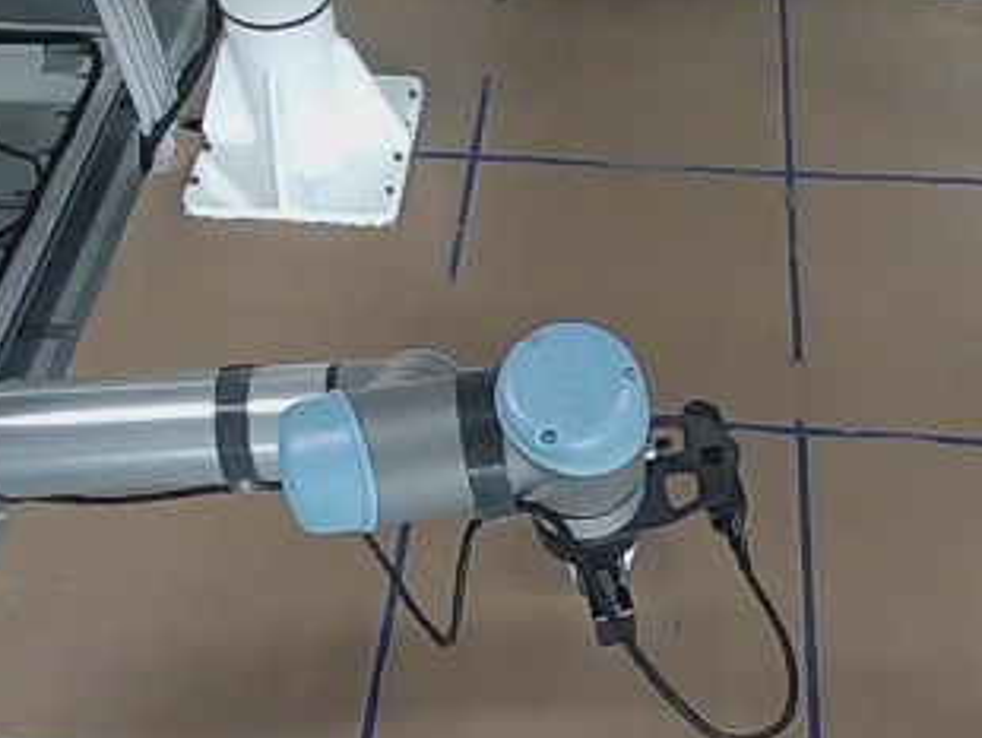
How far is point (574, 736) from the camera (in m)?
1.04
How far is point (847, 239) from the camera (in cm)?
140.2
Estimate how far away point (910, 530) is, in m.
1.17
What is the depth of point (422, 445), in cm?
60.0
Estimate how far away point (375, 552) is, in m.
1.15
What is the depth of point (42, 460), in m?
0.72
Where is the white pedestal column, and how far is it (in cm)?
(293, 125), 137.1 cm
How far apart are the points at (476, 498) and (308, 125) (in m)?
0.92
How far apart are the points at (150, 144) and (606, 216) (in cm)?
58.1
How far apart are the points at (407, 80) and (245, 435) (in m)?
0.96
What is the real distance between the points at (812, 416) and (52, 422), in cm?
78.5
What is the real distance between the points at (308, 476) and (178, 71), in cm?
99.7
